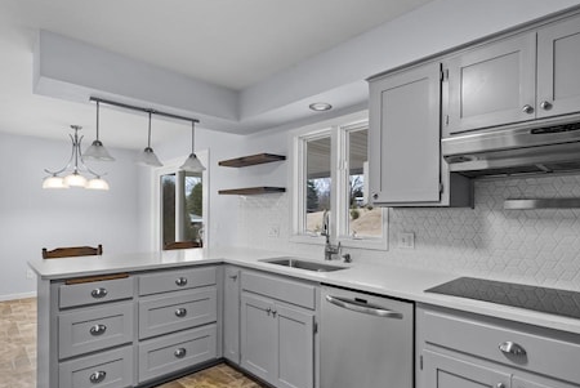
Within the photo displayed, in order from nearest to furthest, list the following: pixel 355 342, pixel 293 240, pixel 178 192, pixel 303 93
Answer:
pixel 355 342 < pixel 303 93 < pixel 293 240 < pixel 178 192

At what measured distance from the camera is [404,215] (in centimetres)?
251

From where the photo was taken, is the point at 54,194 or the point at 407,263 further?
the point at 54,194

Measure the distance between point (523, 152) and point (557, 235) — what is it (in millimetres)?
580

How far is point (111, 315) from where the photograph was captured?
7.80 feet

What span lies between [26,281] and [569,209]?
6.61 meters

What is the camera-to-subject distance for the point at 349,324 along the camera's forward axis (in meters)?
1.93

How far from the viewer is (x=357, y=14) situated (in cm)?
229

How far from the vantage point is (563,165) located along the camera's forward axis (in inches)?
67.1

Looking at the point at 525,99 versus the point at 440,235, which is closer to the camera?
the point at 525,99

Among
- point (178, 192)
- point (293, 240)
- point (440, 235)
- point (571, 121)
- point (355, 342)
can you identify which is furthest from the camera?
point (178, 192)

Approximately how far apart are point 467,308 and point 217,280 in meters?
2.05

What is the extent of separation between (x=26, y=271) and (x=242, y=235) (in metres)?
3.72

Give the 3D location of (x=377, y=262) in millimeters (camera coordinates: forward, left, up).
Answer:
(2638, -669, -533)

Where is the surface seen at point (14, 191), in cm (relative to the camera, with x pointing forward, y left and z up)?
(538, 409, 1)

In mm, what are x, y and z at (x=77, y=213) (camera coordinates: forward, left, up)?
(5938, 3512, -352)

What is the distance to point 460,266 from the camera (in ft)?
7.09

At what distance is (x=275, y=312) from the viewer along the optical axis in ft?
8.00

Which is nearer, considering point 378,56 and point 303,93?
point 378,56

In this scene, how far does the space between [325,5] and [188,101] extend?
155 cm

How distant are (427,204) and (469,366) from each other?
2.97 ft

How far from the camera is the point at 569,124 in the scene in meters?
1.39

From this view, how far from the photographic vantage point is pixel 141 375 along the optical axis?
248cm
